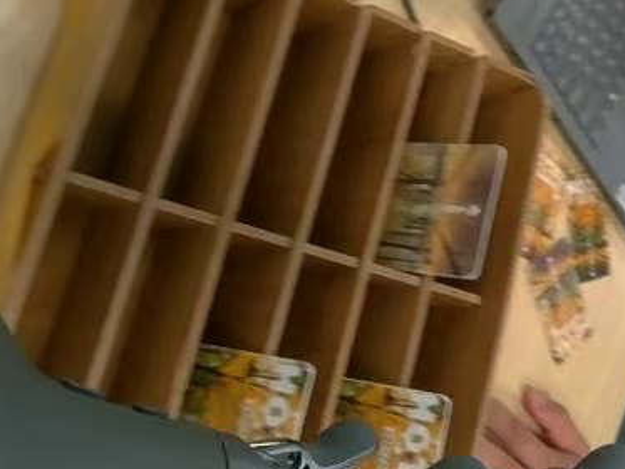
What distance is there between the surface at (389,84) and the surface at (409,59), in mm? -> 14 millimetres
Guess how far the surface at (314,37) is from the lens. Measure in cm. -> 34.3 centimetres
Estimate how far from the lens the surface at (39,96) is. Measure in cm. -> 34.5 centimetres
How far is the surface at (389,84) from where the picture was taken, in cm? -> 33.1 centimetres
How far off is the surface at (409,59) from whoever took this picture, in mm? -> 326 millimetres
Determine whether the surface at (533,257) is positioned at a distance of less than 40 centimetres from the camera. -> no
